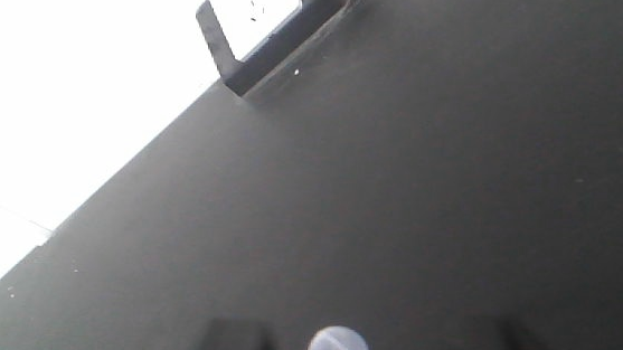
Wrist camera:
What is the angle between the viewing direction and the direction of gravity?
62°

